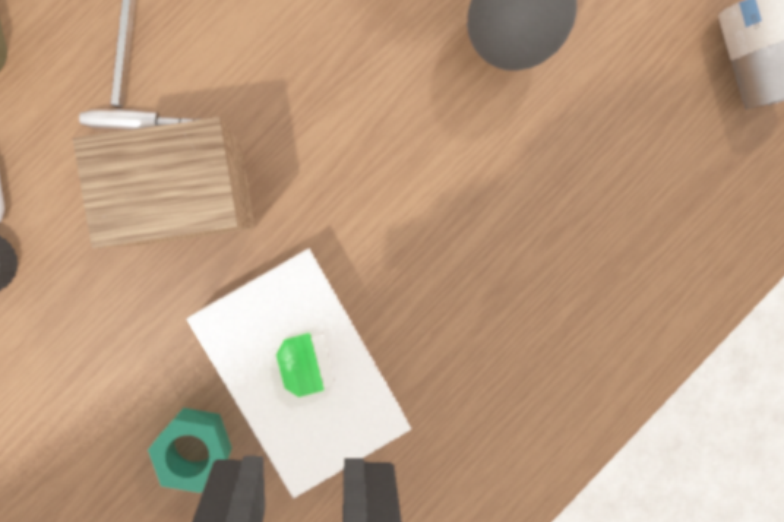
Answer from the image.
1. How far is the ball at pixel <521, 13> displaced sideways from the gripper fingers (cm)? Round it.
10 cm right
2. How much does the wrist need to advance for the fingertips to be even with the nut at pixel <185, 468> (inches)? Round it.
5 in
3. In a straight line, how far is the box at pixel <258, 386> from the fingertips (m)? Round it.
0.13 m
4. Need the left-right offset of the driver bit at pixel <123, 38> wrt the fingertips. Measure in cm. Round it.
11 cm left
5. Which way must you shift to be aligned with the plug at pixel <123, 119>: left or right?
left
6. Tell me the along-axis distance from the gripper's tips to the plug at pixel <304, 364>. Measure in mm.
113 mm
